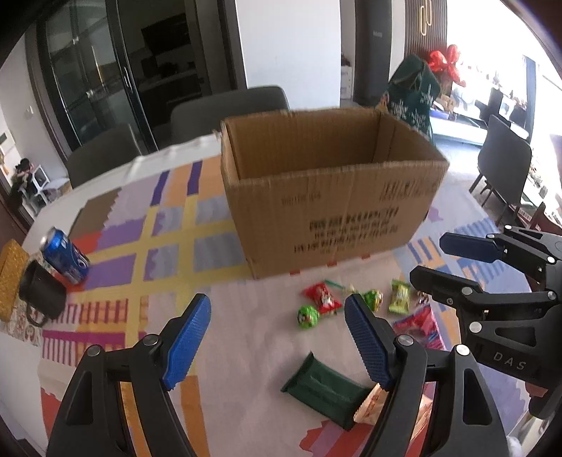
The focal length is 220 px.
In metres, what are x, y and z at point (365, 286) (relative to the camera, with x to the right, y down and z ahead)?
(0.107, 0.072, 0.253)

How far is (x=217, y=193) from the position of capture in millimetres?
392

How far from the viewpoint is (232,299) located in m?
0.254

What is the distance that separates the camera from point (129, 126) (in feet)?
1.938

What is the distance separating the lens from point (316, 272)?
27.2 cm

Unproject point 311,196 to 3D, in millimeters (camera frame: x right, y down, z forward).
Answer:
(25, -26, 176)

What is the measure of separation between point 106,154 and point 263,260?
0.797m

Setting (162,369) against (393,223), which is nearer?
(162,369)

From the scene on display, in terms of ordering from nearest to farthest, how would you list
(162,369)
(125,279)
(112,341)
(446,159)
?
(162,369) < (446,159) < (112,341) < (125,279)

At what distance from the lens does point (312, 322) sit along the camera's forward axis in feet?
0.698

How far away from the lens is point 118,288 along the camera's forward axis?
267 mm

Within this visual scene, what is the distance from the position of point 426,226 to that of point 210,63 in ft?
5.016

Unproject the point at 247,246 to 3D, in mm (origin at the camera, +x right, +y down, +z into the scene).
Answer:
(-33, 18, 211)

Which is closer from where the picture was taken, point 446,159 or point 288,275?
point 446,159

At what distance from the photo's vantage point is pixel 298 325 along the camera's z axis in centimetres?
22.8

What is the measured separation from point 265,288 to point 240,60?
1275mm

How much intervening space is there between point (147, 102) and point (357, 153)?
344.8 centimetres

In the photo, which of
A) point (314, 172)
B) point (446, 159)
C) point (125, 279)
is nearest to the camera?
point (314, 172)

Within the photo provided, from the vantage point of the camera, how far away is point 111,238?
1.116ft

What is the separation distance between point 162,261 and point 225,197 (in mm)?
159

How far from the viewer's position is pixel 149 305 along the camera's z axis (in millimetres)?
249

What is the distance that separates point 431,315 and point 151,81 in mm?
3750

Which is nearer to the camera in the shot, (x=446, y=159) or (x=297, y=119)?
(x=446, y=159)
